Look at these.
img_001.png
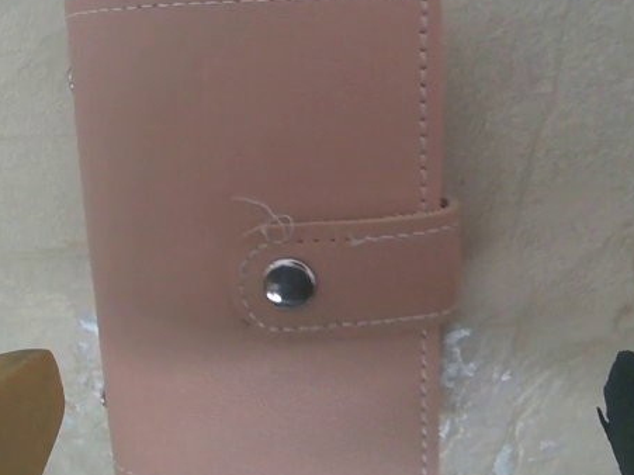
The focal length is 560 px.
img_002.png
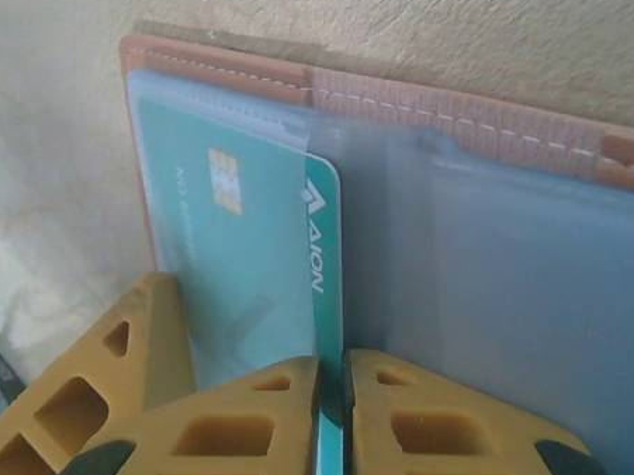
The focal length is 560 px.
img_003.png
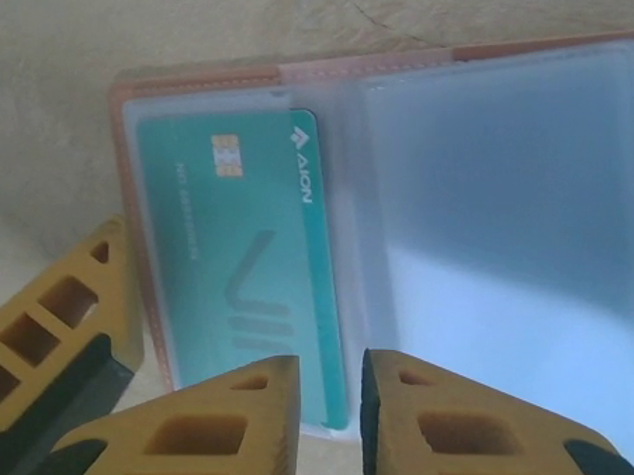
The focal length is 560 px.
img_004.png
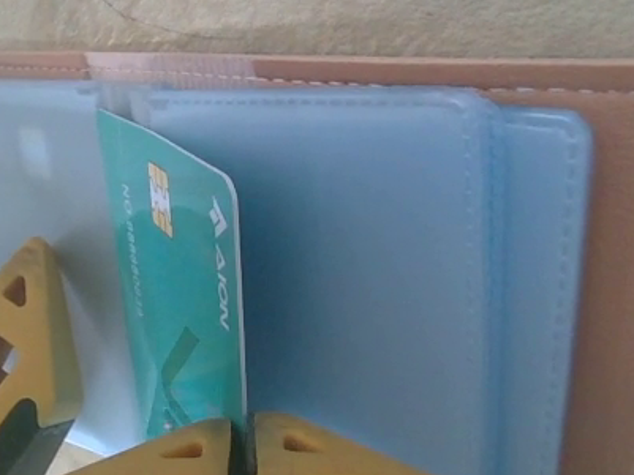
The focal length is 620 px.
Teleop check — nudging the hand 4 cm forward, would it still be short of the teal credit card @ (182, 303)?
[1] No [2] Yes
[1]
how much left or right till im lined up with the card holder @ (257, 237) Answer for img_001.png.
left: 1.4 cm
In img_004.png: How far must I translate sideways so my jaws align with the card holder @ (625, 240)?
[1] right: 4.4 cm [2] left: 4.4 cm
[1]
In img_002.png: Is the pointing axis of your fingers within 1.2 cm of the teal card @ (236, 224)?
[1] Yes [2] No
[2]
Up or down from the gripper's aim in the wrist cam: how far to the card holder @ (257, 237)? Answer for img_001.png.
up: 1.8 cm
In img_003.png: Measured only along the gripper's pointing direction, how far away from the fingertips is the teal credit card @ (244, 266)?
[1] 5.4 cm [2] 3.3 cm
[1]
